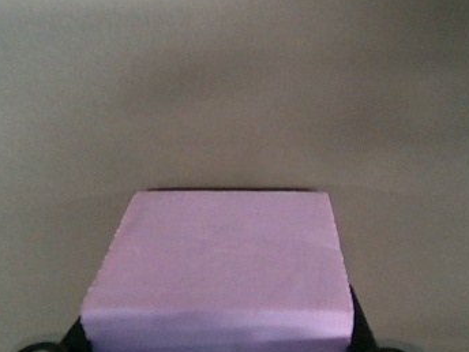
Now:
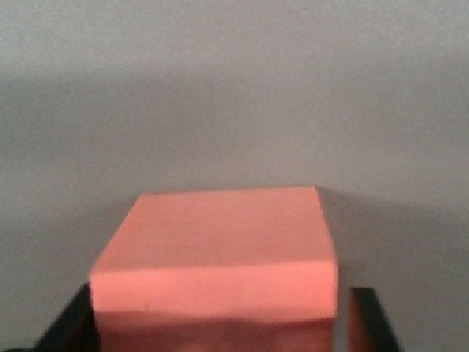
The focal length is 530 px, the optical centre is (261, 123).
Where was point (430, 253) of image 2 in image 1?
out of view
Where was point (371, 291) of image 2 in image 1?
on the gripper
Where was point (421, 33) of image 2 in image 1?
out of view
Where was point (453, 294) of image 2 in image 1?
out of view
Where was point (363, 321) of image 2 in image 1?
on the gripper
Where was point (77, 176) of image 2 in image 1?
out of view
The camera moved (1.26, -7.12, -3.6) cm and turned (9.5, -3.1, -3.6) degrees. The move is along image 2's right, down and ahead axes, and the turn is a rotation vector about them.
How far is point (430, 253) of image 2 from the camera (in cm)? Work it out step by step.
Same point in image 1: out of view, so can't triangulate
Depth ≈ 18.6 cm
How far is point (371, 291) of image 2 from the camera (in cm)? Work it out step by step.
Same point in image 1: it moves with the camera, so can't triangulate
Depth ≈ 15.0 cm
